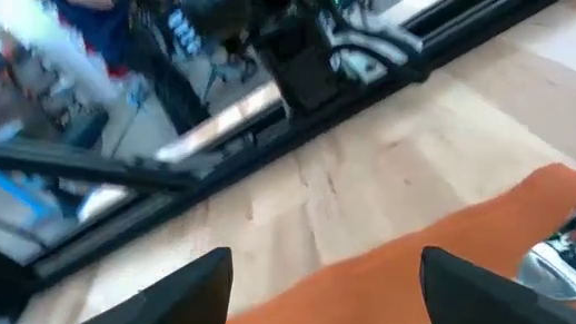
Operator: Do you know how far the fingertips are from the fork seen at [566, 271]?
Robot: about 8.7 cm
